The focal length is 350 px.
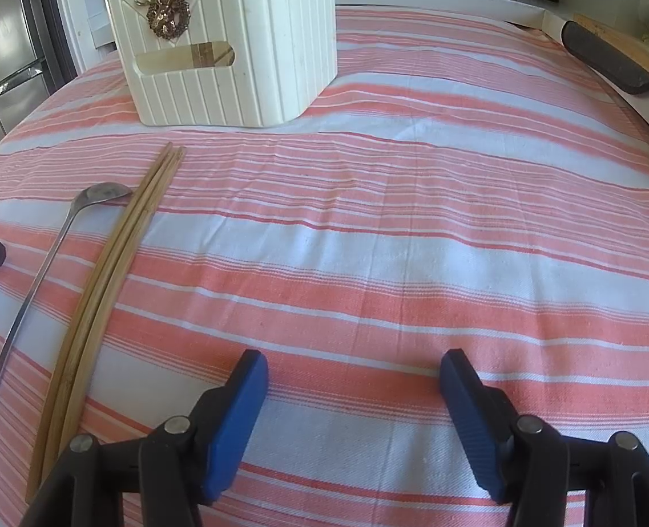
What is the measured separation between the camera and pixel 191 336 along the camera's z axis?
132 millimetres

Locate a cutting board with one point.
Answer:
(638, 57)

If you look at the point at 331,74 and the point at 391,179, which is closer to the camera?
the point at 391,179

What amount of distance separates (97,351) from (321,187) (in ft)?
0.453

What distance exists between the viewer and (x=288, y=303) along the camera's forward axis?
0.140 meters

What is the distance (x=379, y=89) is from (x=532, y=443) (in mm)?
264

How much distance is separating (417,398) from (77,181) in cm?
27.2

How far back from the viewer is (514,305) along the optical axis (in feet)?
0.422

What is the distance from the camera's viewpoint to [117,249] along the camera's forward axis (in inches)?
6.40

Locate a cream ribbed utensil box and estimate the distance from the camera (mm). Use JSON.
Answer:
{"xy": [238, 51], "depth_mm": 186}

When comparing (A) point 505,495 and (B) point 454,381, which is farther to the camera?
(B) point 454,381

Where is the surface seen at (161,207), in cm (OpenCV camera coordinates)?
(-9.4, -3.2, 18.5)

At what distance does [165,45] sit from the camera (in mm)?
193

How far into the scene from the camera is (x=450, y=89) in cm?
25.1

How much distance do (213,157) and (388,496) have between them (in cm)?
20.7

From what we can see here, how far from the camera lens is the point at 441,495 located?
0.287 feet

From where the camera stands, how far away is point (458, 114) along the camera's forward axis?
225mm

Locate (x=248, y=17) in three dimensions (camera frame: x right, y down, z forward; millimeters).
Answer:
(-48, -145, 167)

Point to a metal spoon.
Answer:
(44,274)

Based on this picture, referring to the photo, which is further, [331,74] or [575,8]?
[575,8]
